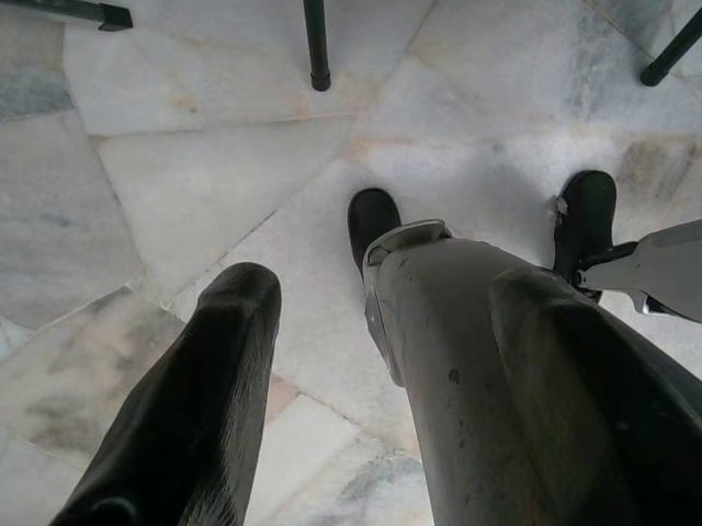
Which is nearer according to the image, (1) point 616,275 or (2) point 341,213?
(1) point 616,275

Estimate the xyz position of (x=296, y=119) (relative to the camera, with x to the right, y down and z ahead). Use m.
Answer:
(-0.075, -0.179, 0.566)

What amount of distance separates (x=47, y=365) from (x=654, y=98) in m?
0.89

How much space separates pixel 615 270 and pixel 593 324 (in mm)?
479

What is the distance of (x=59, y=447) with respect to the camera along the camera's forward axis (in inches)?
25.67

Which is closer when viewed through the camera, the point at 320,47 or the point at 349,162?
the point at 320,47

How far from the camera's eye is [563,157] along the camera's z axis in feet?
1.92

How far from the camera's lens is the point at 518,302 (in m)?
0.09

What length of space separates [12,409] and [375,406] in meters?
0.52

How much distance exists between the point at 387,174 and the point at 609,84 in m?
0.30

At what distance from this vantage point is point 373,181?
0.58 m

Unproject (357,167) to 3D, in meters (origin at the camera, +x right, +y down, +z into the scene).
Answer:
(0.001, -0.122, 0.580)

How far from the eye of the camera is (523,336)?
0.09 m

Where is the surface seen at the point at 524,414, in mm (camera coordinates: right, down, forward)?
(33, 30, 87)

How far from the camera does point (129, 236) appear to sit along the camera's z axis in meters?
0.59

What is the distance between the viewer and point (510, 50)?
1.829 feet

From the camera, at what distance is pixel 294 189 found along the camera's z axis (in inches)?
22.96

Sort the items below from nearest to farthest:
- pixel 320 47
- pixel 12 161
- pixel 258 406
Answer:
pixel 258 406, pixel 320 47, pixel 12 161

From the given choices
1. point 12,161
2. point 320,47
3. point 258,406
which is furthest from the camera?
point 12,161

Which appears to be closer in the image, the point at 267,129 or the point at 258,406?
the point at 258,406

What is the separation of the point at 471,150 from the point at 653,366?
549 mm

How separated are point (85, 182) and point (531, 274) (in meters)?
0.62

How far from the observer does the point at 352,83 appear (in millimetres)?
559
